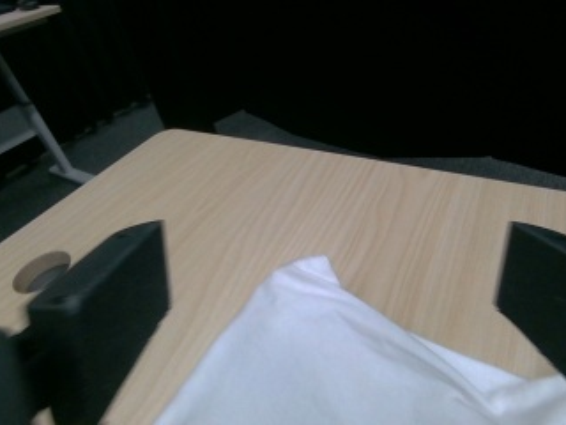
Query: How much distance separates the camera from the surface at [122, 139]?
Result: 213.2 centimetres
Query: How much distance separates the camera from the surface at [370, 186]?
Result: 36.3 centimetres
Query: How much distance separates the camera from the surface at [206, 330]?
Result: 27.1 centimetres
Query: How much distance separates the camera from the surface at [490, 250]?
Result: 28.2 centimetres
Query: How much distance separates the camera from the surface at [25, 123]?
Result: 171.5 centimetres
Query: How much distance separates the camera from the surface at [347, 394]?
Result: 18.0 centimetres
